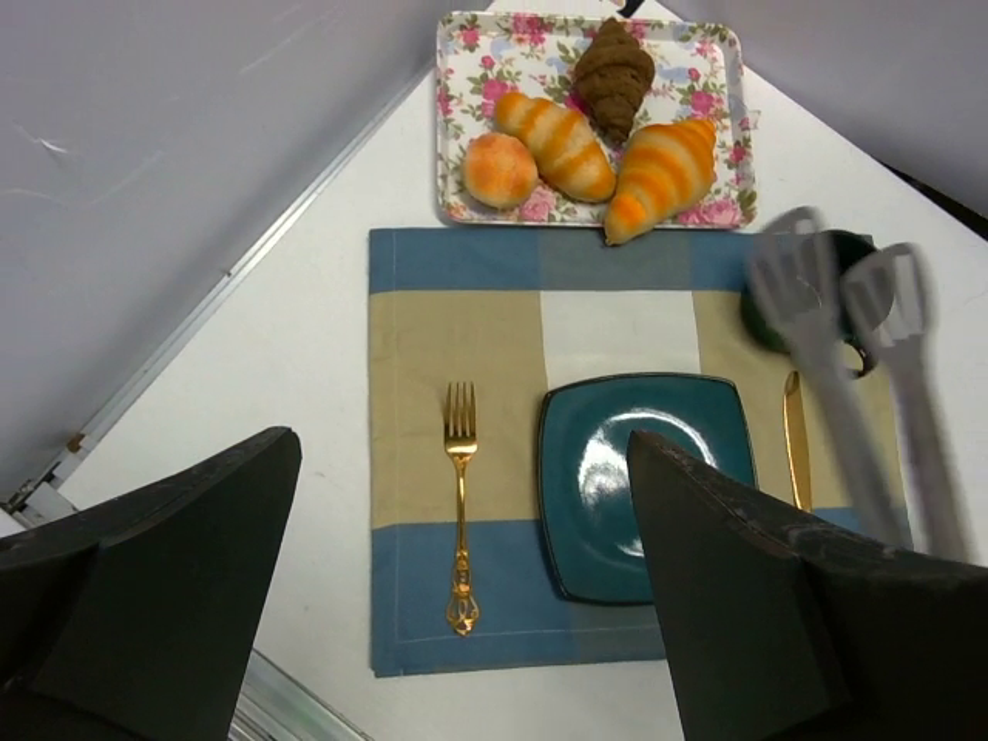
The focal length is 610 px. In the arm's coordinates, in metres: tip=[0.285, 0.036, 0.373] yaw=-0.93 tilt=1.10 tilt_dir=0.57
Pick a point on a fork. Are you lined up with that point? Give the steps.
Fork: at (460, 508)
Spot straight below the gripper: (415, 488)
Offset right in the image ~ 0.037 m
Offset up in the image ~ -0.015 m
Image right, in the arm's axes = (cos(yaw), sin(yaw)) = (cos(-0.93), sin(-0.93)) = (0.598, -0.802)
Image up, in the arm's axes = (-sin(yaw), cos(yaw)) = (0.802, 0.598)
Move = offset right * image right + offset up * image up = 0.037 * (0.598, -0.802) + (-0.015) * (0.802, 0.598) = (0.010, -0.039) m
Goal = tip + move = (0.285, 0.036) + (0.010, -0.039) = (0.295, -0.003) m
Length of the move = sqrt(0.010**2 + (-0.039)**2) = 0.040 m
Lined up (within 0.02 m)? 0.040 >= 0.02, so no
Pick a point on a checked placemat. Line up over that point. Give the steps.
Checked placemat: at (446, 324)
Spot straight below the gripper: (415, 488)
Offset right in the image ~ 0.023 m
Offset up in the image ~ 0.139 m
Image right, in the arm's axes = (cos(yaw), sin(yaw)) = (cos(-0.93), sin(-0.93)) = (0.598, -0.802)
Image up, in the arm's axes = (-sin(yaw), cos(yaw)) = (0.802, 0.598)
Move = offset right * image right + offset up * image up = 0.023 * (0.598, -0.802) + 0.139 * (0.802, 0.598) = (0.125, 0.065) m
Goal = tip + move = (0.285, 0.036) + (0.125, 0.065) = (0.410, 0.101) m
Length of the move = sqrt(0.125**2 + 0.065**2) = 0.141 m
Already lined up (within 0.02 m)? 0.141 >= 0.02, so no
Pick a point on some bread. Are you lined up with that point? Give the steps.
Bread: at (664, 176)
Spot straight below the gripper: (415, 488)
Offset right in the image ~ 0.202 m
Offset up in the image ~ 0.262 m
Image right, in the arm's axes = (cos(yaw), sin(yaw)) = (cos(-0.93), sin(-0.93)) = (0.598, -0.802)
Image up, in the arm's axes = (-sin(yaw), cos(yaw)) = (0.802, 0.598)
Move = offset right * image right + offset up * image up = 0.202 * (0.598, -0.802) + 0.262 * (0.802, 0.598) = (0.331, -0.005) m
Goal = tip + move = (0.285, 0.036) + (0.331, -0.005) = (0.616, 0.031) m
Length of the move = sqrt(0.331**2 + (-0.005)**2) = 0.331 m
Lined up (within 0.02 m)? 0.331 >= 0.02, so no
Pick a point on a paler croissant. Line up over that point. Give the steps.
Paler croissant: at (556, 144)
Spot straight below the gripper: (415, 488)
Offset right in the image ~ 0.112 m
Offset up in the image ~ 0.296 m
Image right, in the arm's axes = (cos(yaw), sin(yaw)) = (cos(-0.93), sin(-0.93)) = (0.598, -0.802)
Image up, in the arm's axes = (-sin(yaw), cos(yaw)) = (0.802, 0.598)
Move = offset right * image right + offset up * image up = 0.112 * (0.598, -0.802) + 0.296 * (0.802, 0.598) = (0.304, 0.087) m
Goal = tip + move = (0.285, 0.036) + (0.304, 0.087) = (0.589, 0.123) m
Length of the move = sqrt(0.304**2 + 0.087**2) = 0.316 m
Already lined up (within 0.02 m)? 0.316 >= 0.02, so no
